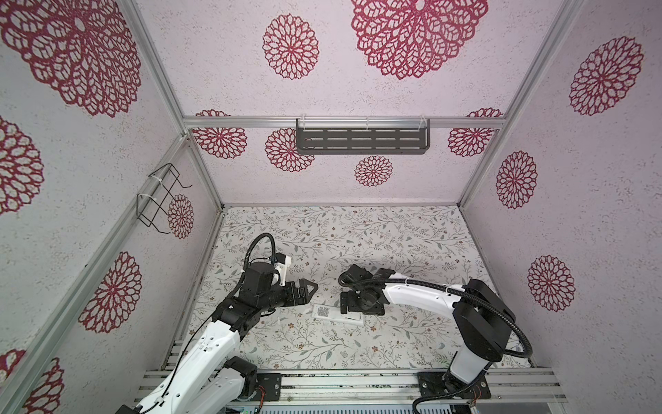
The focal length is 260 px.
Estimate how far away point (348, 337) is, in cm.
84.8
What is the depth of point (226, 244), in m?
1.091
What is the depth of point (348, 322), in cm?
87.1
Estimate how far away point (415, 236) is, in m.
1.123
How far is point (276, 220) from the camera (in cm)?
117.6
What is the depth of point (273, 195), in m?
1.228
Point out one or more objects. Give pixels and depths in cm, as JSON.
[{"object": "aluminium front rail", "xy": [269, 387], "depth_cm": 74.5}]
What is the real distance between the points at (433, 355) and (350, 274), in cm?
40.3
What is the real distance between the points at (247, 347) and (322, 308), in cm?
27.2
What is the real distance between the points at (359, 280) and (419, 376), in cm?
35.7
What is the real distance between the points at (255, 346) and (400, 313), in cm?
50.0
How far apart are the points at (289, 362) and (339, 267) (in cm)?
38.0
